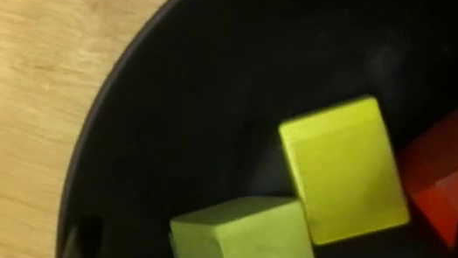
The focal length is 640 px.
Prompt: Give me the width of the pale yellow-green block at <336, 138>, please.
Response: 2.8 centimetres

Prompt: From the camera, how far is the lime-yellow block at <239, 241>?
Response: 17.5 centimetres

